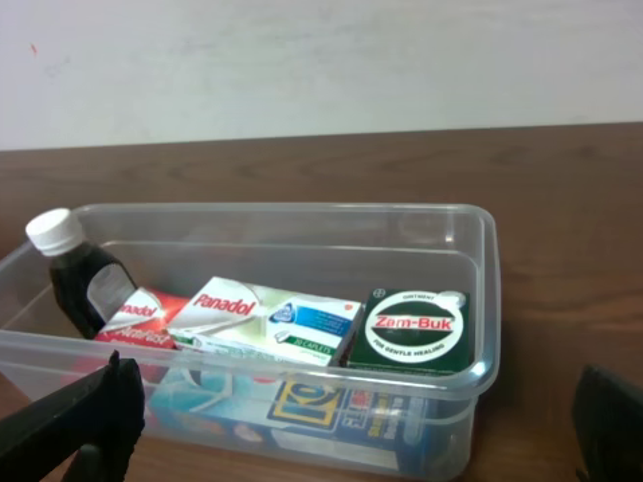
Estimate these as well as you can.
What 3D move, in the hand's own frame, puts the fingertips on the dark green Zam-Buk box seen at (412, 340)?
right by 3.0 cm / down by 8.0 cm / forward by 12.4 cm

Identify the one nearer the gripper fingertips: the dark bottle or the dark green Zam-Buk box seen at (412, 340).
dark green Zam-Buk box

